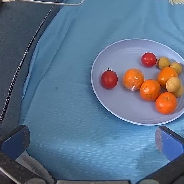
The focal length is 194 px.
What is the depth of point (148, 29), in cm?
44.4
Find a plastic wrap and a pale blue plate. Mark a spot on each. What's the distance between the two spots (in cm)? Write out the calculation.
Plastic wrap: pixel (133, 77), depth ≈ 32.8 cm
Pale blue plate: pixel (125, 109), depth ≈ 32.2 cm
Difference in the image plane ≈ 5.6 cm
Depth difference = 32.8 − 32.2 = 0.6 cm
Total distance = √(difference in the image plane² + depth difference²) = √(5.6² + 0.6²) = 5.6 cm
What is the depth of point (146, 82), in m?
0.32
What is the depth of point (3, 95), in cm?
29.7
